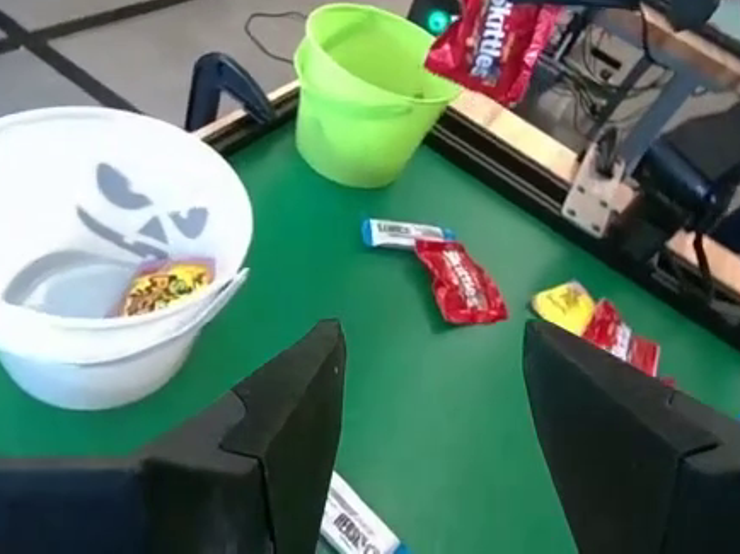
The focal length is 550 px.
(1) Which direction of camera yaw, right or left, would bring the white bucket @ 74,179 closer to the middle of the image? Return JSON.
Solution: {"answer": "left"}
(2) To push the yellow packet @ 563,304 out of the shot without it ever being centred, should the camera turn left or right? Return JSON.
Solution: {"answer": "left"}
